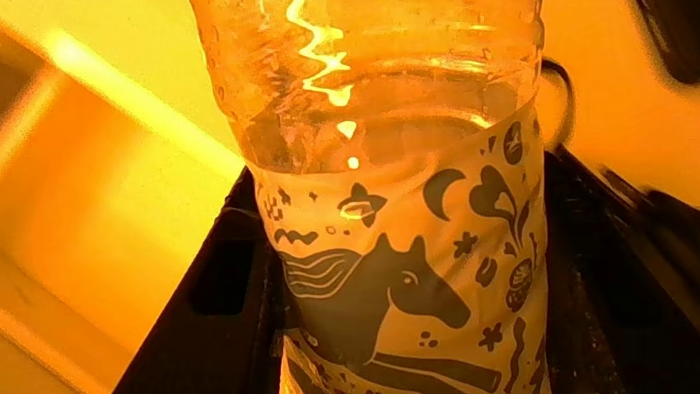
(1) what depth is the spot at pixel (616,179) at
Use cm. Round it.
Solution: It's about 24cm away.
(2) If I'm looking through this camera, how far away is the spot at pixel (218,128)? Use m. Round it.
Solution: Around 0.28m.
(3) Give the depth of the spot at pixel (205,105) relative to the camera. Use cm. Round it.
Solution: Depth: 28cm.
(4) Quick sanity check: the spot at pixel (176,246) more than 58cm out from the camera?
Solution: nope
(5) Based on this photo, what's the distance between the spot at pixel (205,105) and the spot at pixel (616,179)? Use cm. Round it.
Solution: My estimate is 21cm.
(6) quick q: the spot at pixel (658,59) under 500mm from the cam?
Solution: yep
